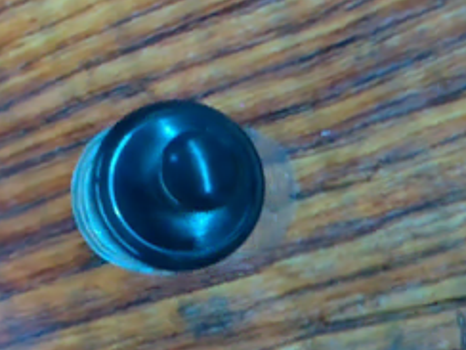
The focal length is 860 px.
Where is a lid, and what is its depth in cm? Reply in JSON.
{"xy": [176, 161], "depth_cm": 28.2}
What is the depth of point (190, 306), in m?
0.44
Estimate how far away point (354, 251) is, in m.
0.41
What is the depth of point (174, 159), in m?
0.28
